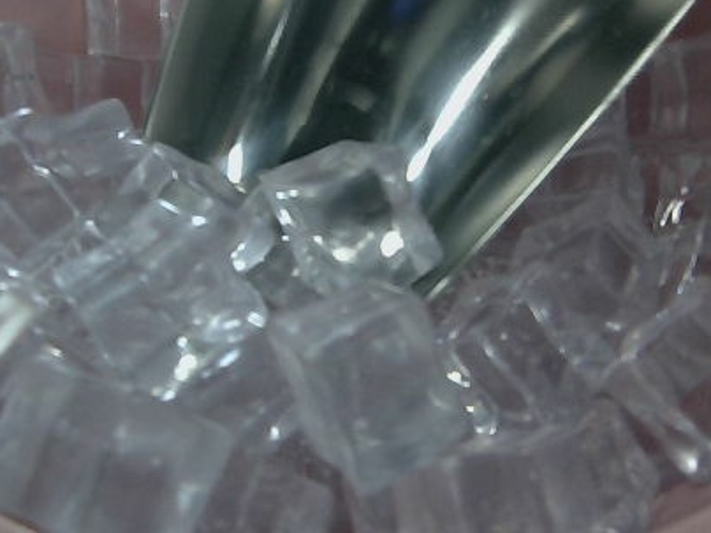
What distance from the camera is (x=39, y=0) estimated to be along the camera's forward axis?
195mm

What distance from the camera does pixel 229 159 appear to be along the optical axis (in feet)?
0.57

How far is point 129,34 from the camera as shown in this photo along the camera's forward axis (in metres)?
0.20

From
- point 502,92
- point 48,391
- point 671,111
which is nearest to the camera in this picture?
point 48,391

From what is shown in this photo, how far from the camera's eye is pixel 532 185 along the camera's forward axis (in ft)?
0.52

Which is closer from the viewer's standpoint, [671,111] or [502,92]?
[502,92]

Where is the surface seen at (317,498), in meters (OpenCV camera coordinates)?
(-0.005, 0.030, 0.108)

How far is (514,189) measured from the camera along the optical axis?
159 mm

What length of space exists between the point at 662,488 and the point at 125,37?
0.16 meters

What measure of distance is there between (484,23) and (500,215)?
0.04 m

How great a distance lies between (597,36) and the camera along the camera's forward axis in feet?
0.51

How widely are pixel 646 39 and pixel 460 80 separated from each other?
34mm

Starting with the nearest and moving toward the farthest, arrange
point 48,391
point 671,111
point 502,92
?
point 48,391
point 502,92
point 671,111

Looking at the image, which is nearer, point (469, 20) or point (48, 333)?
point (48, 333)

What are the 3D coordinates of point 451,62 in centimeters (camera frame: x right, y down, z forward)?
(1.9, -4.0, 16.1)

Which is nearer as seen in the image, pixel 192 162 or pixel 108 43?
pixel 192 162

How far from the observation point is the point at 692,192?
0.17 meters

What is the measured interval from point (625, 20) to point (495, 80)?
26 millimetres

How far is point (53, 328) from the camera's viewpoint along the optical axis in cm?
11.3

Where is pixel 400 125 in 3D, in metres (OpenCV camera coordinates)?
(0.009, -0.028, 0.163)

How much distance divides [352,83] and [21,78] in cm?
7.6

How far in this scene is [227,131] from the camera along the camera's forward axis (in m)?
0.17

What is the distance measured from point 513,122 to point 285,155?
0.05m
